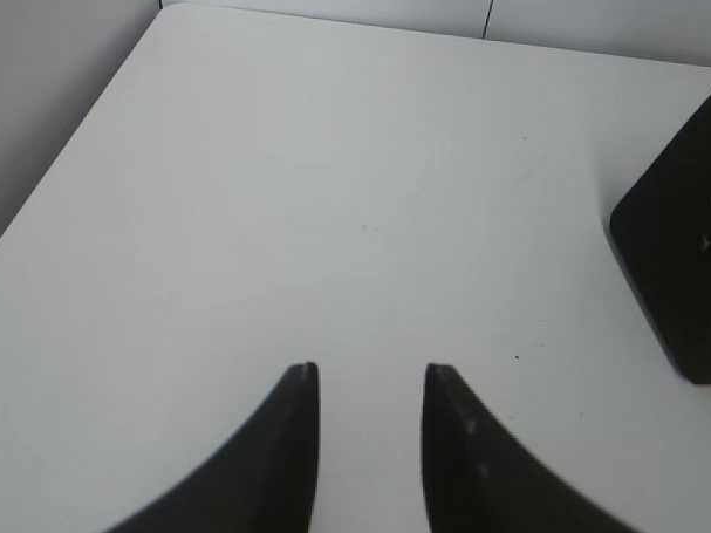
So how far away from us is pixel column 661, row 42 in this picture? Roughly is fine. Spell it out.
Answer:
twenty-five inches
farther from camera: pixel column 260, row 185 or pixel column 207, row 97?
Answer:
pixel column 207, row 97
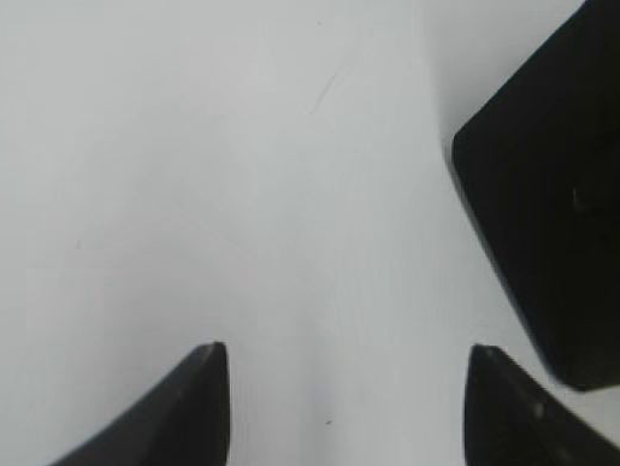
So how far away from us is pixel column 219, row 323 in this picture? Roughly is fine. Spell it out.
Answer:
eleven inches
